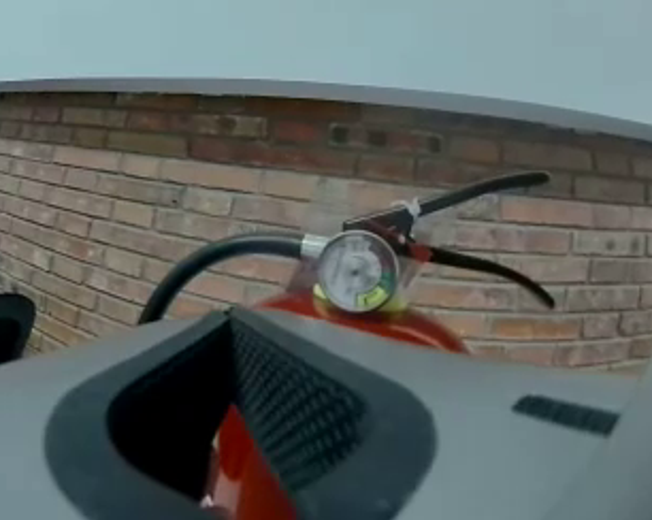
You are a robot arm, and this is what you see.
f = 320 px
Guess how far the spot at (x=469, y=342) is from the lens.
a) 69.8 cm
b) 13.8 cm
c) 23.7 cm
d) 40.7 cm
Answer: a
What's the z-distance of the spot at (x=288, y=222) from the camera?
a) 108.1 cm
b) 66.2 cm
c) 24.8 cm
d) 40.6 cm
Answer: b
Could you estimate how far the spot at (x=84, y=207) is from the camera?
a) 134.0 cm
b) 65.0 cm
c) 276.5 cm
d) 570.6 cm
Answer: b
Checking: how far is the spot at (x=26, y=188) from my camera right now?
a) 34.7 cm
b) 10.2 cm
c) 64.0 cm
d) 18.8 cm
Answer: c
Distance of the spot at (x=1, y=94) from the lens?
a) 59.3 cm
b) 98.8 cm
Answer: a
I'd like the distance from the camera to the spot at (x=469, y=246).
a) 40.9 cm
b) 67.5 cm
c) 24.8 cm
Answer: b
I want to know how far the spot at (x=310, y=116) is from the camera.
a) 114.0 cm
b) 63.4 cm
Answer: b
